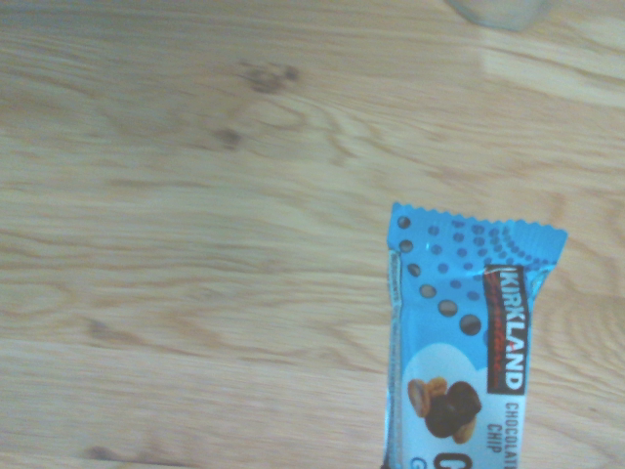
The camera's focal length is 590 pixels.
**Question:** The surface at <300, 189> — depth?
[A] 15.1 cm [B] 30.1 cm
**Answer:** B

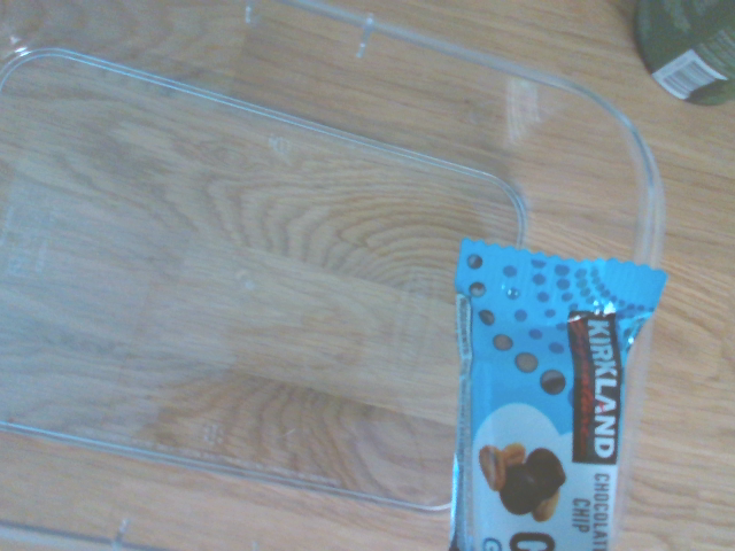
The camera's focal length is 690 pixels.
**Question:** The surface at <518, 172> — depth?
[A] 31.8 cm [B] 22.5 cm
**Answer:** A

